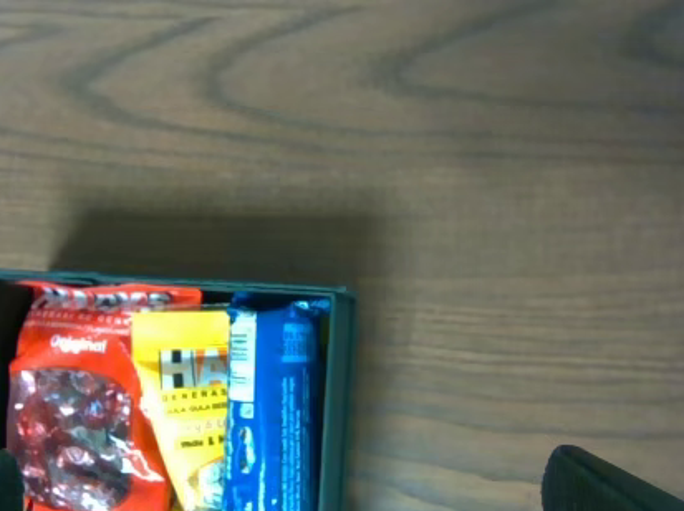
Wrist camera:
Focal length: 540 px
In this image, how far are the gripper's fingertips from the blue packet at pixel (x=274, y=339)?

0.149 m.

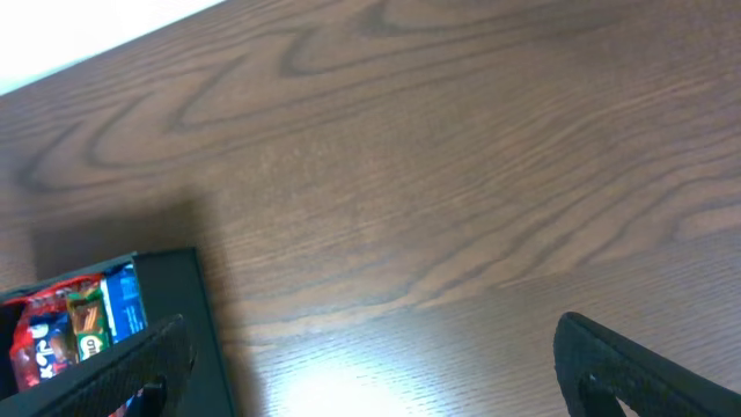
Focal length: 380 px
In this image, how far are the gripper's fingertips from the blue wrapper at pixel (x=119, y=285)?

0.303 m.

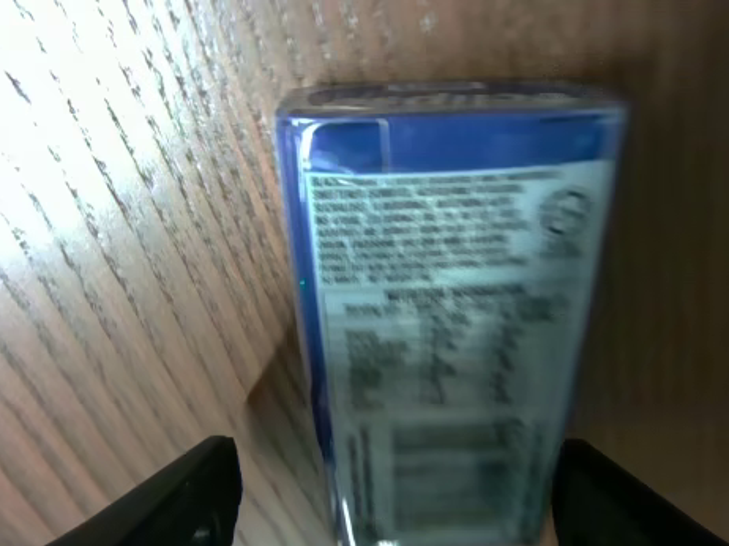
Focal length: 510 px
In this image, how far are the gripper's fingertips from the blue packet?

0.049 m.

